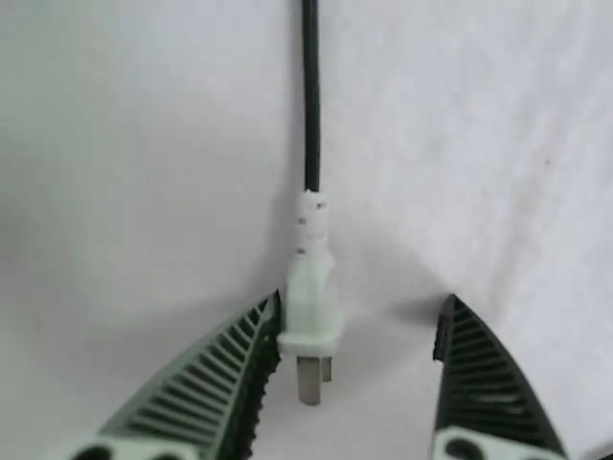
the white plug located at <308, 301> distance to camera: 4 in
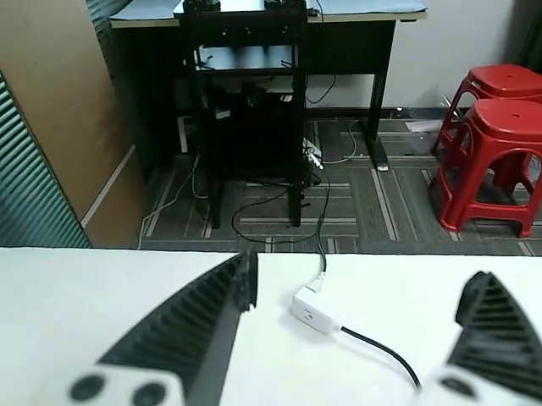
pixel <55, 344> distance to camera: 16 in
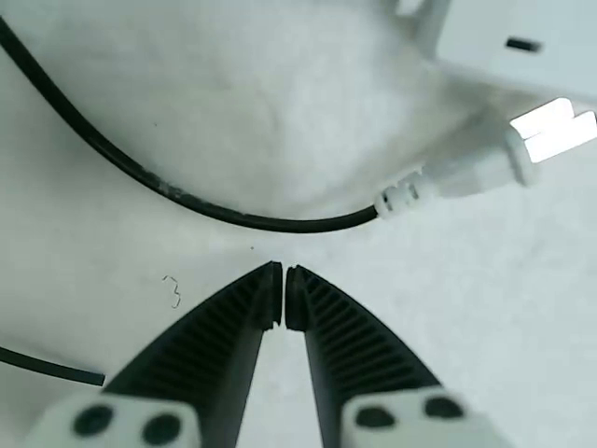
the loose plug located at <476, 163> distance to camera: 4 in
